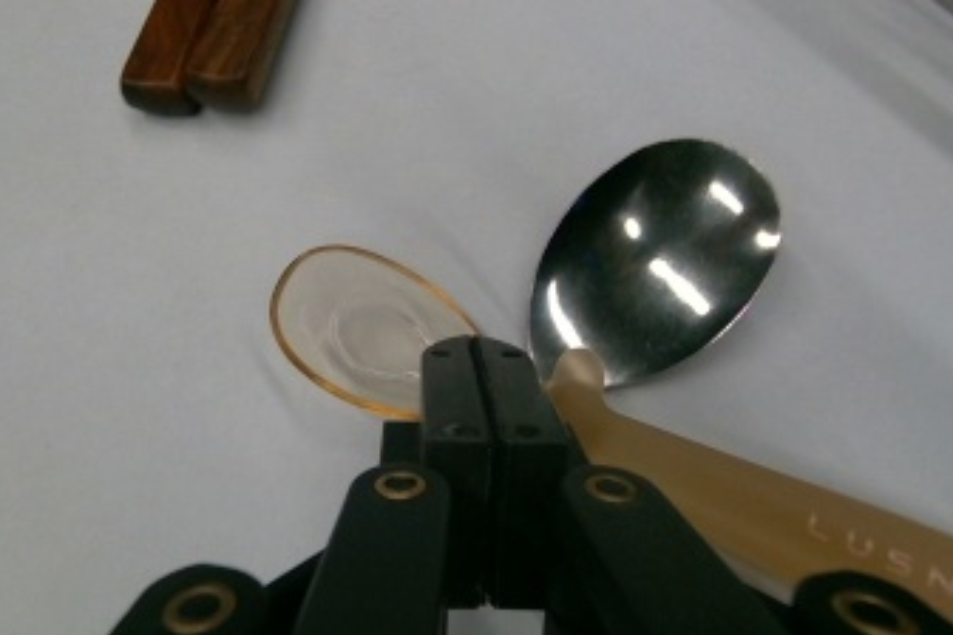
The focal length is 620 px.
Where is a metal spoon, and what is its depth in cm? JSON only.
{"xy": [662, 256], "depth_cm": 11.2}
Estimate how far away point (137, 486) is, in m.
0.11
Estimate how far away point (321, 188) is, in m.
0.14
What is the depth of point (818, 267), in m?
0.12
